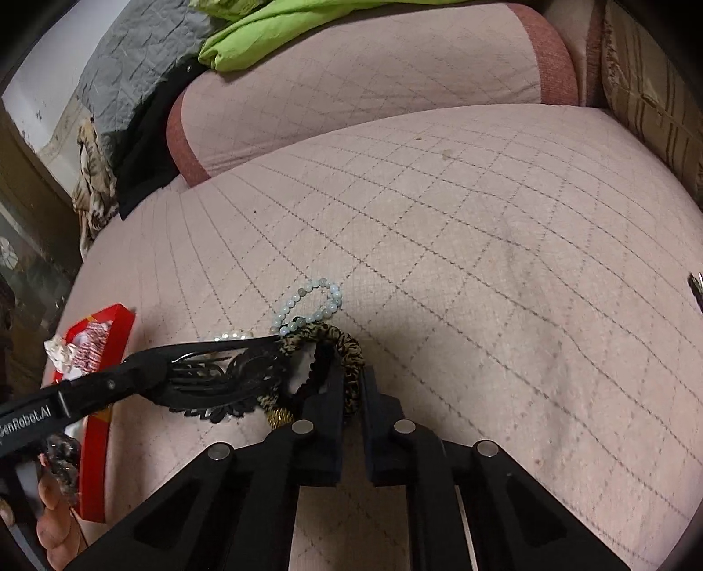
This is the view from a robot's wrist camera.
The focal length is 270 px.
Question: Point [208, 259] or point [267, 515]: which one is nearer the camera?
Answer: point [267, 515]

Question: Point [133, 224] or point [347, 472]: which one is nearer the camera?
Answer: point [347, 472]

Question: Point [380, 336] or point [487, 476]: which one is nearer the camera?
Answer: point [487, 476]

Question: depth of point [489, 236]
In centimetres, please. No need to be exact.
Answer: 16 cm

Question: Point [380, 336] from point [489, 236], distance? In centimetres, please. No need to be exact.
Answer: 10 cm

Question: Measure how far point [487, 476] and point [208, 259] are from each other. In centimetres, please. No need to be exact.
Answer: 28 cm

